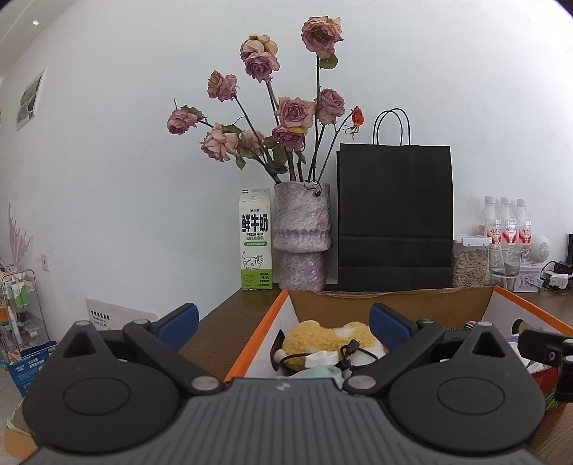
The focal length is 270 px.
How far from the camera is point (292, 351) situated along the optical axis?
24.6cm

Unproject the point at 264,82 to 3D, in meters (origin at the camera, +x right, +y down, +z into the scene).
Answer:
(-0.056, -0.442, 0.658)

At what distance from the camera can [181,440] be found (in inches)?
1.48

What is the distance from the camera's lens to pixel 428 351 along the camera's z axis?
0.247 ft

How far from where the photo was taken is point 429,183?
1.642 feet

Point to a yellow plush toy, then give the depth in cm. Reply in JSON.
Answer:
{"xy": [322, 336], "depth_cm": 25.3}

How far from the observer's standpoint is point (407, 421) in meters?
0.042

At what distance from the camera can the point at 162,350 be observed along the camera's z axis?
7.4cm

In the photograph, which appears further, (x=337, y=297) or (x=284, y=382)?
(x=337, y=297)

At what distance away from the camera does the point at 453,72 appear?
21.29 inches

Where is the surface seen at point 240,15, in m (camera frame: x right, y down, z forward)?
(-0.146, -0.740, 0.644)

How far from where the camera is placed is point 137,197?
780 millimetres

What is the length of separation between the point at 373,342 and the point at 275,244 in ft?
1.232

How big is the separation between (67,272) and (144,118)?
78.2 cm

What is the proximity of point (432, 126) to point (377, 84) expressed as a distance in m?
0.184

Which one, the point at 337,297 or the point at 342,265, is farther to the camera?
the point at 342,265

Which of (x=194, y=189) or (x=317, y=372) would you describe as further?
(x=194, y=189)

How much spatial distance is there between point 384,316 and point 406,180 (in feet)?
1.571
